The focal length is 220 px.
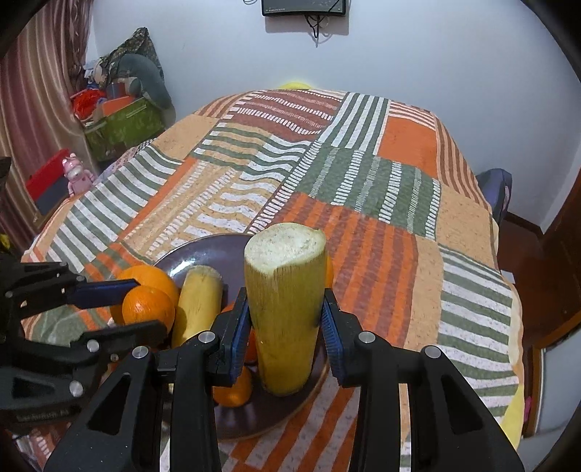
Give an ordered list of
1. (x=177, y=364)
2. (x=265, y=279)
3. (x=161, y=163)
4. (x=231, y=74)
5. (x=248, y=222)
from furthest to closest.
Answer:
(x=231, y=74) → (x=161, y=163) → (x=248, y=222) → (x=265, y=279) → (x=177, y=364)

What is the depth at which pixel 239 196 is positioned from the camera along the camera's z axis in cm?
29.2

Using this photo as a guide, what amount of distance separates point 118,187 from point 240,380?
351 mm

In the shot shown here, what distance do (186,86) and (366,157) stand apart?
54.25 inches

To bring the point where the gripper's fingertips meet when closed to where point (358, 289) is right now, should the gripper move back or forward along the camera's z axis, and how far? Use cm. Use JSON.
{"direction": "forward", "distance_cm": 6.4}

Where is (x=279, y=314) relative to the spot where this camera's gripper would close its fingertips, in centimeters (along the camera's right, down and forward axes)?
(-0.3, -0.5, -3.7)

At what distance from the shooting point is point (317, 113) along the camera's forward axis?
39.7 cm

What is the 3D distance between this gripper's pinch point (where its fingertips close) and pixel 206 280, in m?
0.078

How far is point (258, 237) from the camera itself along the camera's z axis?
98mm

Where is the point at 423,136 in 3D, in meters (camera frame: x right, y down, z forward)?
(0.280, -0.209, 0.351)

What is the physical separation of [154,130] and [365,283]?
5.408 ft

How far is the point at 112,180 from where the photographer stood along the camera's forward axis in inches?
11.22

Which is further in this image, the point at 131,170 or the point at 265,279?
the point at 131,170

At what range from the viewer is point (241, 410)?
126 millimetres

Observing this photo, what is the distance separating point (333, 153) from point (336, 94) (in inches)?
9.00

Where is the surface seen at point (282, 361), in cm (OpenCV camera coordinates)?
(-0.1, 6.4, 10.7)

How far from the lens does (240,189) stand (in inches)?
12.00

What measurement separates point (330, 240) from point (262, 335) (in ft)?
0.520

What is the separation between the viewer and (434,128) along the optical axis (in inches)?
14.63

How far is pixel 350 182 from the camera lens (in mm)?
296

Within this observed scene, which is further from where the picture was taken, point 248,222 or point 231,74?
point 231,74

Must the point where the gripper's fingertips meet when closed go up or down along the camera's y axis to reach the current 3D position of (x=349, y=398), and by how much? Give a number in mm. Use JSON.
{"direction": "down", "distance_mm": 81}

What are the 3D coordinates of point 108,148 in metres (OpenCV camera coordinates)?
(-1.123, -0.587, 1.013)

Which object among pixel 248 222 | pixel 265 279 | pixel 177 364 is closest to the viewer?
pixel 177 364

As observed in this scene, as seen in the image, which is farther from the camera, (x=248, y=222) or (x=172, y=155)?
(x=172, y=155)

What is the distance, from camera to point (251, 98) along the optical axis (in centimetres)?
40.9

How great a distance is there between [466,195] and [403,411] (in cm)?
34.2
